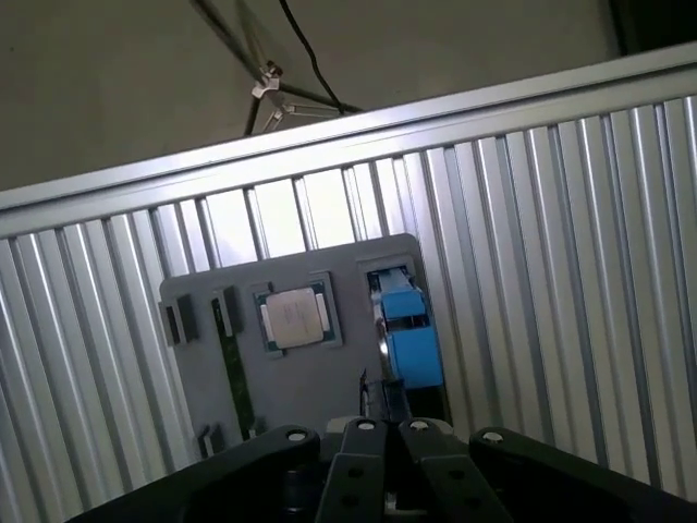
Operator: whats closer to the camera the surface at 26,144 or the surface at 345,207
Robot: the surface at 345,207
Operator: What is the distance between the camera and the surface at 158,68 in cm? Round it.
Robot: 110 centimetres
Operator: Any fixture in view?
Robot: yes
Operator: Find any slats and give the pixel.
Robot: 543,218
